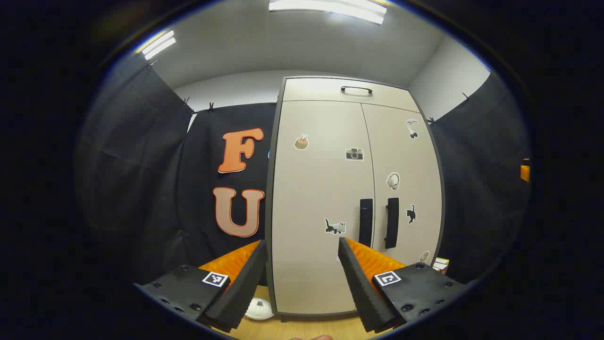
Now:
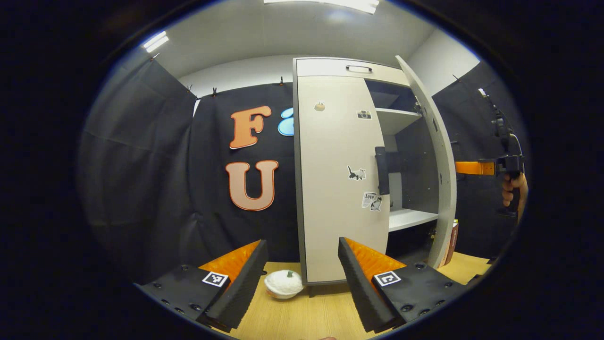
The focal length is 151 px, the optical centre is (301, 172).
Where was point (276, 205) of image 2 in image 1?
[259, 234]
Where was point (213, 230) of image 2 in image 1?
[198, 249]
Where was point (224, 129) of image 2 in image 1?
[216, 150]
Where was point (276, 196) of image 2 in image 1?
[260, 226]
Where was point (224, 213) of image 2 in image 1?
[210, 233]
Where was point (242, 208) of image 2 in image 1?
[226, 233]
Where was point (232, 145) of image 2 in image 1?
[220, 169]
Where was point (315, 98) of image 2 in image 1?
[300, 129]
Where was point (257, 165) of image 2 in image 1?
[243, 193]
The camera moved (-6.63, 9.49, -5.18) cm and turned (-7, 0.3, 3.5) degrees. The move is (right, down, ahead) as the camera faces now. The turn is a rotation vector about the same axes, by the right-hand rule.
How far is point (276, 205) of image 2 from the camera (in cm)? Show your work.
Same point in image 1: (259, 234)
Lens distortion: too large to triangulate
Estimated depth ≈ 88.2 cm
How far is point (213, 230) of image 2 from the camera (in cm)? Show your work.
Same point in image 1: (198, 249)
Lens distortion: too large to triangulate
Estimated depth ≈ 85.8 cm
